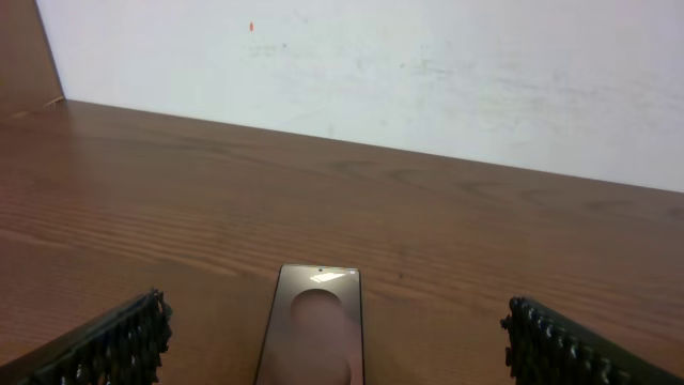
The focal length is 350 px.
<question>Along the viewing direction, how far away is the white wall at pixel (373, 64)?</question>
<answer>0.552 m.</answer>
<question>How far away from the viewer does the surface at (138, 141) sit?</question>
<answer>0.520 m.</answer>
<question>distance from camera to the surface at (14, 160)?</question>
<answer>0.435 m.</answer>
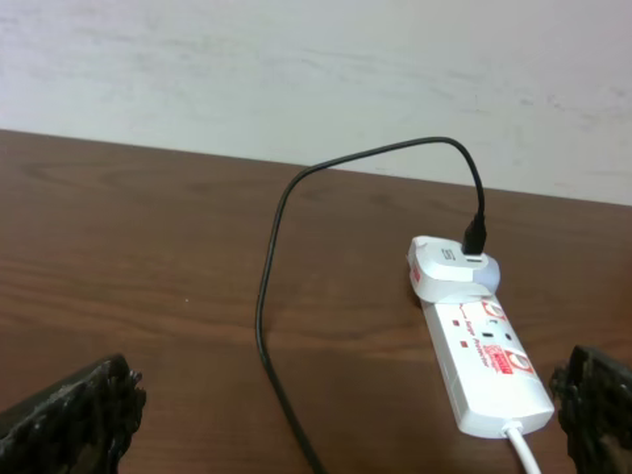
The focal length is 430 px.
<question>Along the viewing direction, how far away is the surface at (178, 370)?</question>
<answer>0.294 m.</answer>
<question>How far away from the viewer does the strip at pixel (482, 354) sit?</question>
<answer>0.292 m.</answer>
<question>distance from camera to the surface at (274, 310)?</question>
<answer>0.353 m.</answer>
